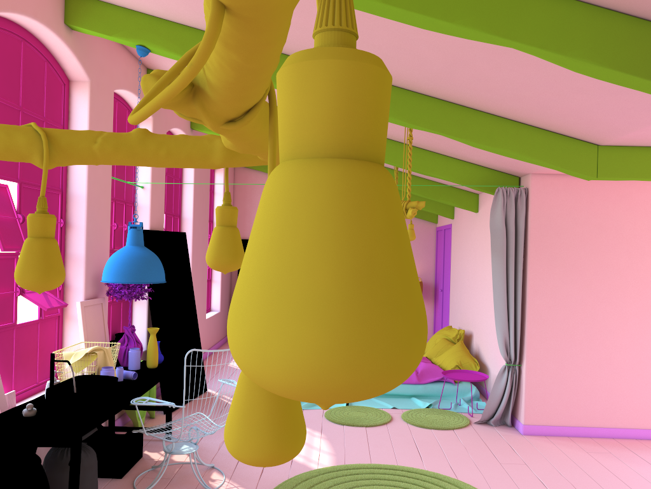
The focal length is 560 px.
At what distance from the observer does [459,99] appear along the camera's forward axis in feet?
14.9

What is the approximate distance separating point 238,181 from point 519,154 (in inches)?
338

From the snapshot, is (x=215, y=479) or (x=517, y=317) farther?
(x=517, y=317)

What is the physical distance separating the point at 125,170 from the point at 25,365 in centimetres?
281

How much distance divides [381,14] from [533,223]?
4195 millimetres

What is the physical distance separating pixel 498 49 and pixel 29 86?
3.69 m

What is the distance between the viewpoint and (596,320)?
6311 millimetres

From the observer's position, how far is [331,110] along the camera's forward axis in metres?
0.26

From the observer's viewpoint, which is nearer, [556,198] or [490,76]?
[490,76]

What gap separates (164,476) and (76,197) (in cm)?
265

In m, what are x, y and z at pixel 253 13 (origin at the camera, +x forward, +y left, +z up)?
(0.40, 0.05, 0.17)

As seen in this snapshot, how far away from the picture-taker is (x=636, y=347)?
630 cm

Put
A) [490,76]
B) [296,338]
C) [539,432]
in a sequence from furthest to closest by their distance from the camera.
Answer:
[539,432]
[490,76]
[296,338]

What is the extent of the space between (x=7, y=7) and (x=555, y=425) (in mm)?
6479

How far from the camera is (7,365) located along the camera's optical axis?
14.6 feet

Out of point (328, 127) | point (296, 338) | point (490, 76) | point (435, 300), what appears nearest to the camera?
point (296, 338)

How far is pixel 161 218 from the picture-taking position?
7484mm

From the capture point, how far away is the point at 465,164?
667 cm

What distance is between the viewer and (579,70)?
2.74 metres

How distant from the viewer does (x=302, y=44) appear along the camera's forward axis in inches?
171

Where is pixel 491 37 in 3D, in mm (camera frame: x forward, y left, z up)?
(2669, -787, 1007)

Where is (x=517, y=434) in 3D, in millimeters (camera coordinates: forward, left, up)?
(6336, -2161, -2059)

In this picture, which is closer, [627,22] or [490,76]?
[627,22]
